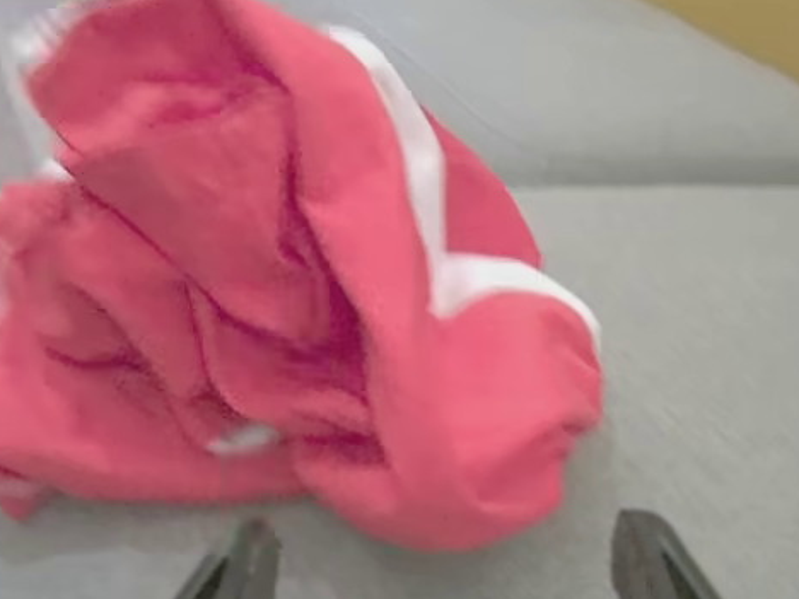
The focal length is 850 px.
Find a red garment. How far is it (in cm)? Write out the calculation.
Location: (253, 316)
Edges: (257, 496), (293, 20)
Size in pixels = √((293 - 257)² + (496 - 20)²) = 477 px
True size ≈ 14.6 cm
Depth = focal length × true size / size in pixels = 850 × 14.6 / 477 = 26.0 cm
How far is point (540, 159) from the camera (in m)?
0.74
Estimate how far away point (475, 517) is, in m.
0.21
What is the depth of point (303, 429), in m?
0.26
